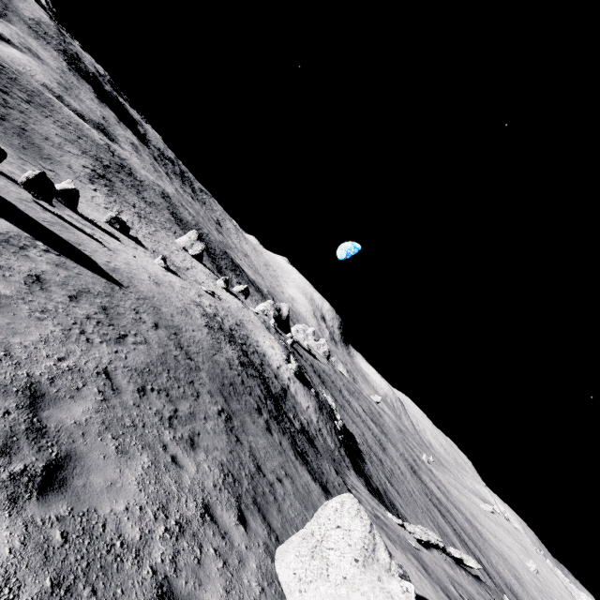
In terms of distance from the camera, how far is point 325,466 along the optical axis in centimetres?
1834

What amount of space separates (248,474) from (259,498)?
87 cm

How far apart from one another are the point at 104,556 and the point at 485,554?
101 metres

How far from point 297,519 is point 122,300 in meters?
10.7

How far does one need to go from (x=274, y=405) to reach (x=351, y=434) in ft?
111

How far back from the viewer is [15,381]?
5379 millimetres

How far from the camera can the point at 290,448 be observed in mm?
14984

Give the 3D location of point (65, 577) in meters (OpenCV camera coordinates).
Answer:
(-2.67, 3.16, 3.41)

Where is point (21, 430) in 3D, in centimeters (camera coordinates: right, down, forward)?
(-435, 204, 468)

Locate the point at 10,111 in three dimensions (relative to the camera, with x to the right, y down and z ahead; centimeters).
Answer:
(-3907, -2552, 4053)

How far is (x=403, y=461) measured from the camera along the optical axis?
78375mm

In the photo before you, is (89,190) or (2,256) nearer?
(2,256)

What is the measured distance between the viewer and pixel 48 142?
44.4 meters

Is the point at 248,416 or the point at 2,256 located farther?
the point at 248,416

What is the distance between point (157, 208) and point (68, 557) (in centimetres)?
8193

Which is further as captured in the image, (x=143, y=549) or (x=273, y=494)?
(x=273, y=494)

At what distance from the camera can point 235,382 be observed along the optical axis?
16.4m

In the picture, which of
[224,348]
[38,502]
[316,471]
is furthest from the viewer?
[224,348]

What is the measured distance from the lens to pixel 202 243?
64.6 metres

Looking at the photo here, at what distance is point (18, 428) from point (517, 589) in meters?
109

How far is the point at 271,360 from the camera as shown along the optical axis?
1298 inches

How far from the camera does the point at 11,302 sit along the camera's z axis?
281 inches

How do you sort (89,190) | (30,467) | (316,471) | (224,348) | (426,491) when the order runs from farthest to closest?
(426,491)
(89,190)
(224,348)
(316,471)
(30,467)
